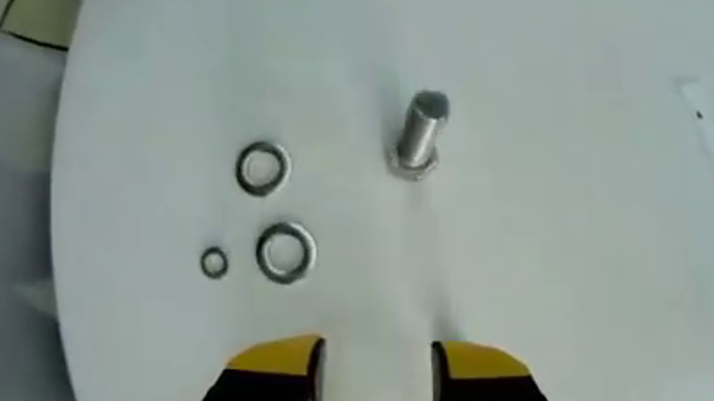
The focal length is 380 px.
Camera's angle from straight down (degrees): 16
